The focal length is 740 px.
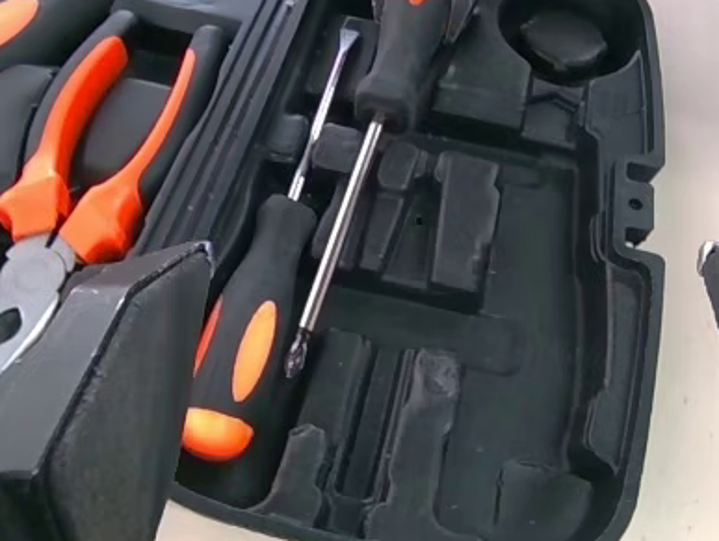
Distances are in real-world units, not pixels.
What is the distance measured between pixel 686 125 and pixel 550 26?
0.070 m

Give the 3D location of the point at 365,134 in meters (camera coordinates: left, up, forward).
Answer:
(-0.002, 0.047, 0.250)

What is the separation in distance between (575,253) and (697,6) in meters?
0.169

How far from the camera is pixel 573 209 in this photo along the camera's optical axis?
25.8 cm

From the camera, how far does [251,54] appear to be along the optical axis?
26.2 centimetres

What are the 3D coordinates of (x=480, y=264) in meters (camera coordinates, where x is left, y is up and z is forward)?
(-0.038, 0.002, 0.230)

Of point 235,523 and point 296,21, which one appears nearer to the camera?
point 235,523

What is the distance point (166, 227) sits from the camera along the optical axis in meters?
0.225

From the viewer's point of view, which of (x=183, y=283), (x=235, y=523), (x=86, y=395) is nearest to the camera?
(x=86, y=395)

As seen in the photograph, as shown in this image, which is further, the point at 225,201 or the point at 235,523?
the point at 225,201

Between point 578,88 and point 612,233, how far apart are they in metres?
0.074

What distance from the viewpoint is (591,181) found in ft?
0.825

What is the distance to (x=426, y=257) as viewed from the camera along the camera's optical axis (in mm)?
237

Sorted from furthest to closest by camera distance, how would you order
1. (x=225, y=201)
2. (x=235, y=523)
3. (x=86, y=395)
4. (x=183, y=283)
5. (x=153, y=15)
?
(x=153, y=15), (x=225, y=201), (x=235, y=523), (x=183, y=283), (x=86, y=395)

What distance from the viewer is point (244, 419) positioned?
0.203 meters

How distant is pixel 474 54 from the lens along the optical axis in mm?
272

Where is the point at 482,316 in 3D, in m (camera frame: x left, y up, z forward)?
(-0.040, -0.015, 0.238)

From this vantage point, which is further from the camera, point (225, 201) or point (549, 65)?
point (549, 65)

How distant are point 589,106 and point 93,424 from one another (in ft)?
0.773

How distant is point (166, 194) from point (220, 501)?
94 mm

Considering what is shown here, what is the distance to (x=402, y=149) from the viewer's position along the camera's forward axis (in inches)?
9.76

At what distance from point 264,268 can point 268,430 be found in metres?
0.048

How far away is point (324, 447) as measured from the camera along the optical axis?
0.200 metres
